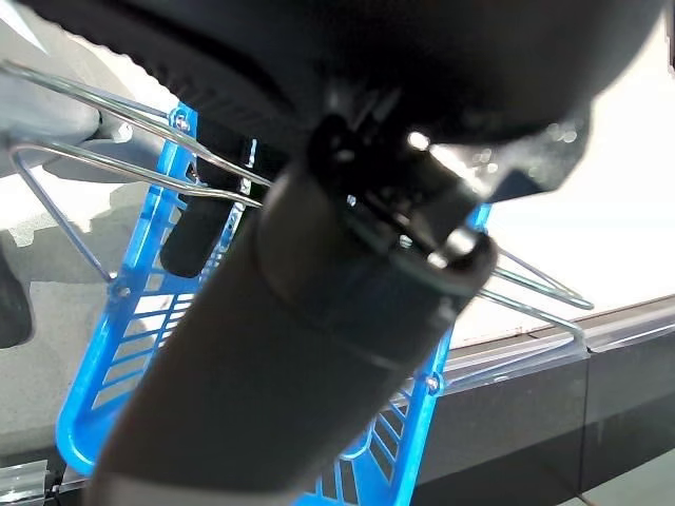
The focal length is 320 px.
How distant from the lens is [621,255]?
772mm

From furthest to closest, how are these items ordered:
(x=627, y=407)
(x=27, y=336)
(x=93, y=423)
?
(x=627, y=407), (x=27, y=336), (x=93, y=423)

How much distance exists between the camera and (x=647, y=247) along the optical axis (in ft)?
2.61

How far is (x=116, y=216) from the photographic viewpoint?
1.557 ft

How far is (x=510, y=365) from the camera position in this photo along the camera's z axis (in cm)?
54.1

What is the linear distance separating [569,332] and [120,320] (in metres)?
0.72

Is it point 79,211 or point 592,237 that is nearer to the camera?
point 79,211

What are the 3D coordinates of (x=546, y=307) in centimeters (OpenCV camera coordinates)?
(45.5, 8.5, 70.9)

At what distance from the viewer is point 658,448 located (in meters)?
0.68

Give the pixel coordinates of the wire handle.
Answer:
[96, 158]

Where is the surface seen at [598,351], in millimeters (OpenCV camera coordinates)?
(465, 150, 576)

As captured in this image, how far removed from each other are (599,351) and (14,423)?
37.69 inches

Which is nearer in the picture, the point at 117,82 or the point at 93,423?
the point at 93,423

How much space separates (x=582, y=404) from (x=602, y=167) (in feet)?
1.71

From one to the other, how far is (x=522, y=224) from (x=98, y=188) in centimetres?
76.6

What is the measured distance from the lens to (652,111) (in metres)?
0.75

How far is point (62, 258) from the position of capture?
458 millimetres

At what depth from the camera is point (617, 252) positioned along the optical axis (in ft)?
2.51
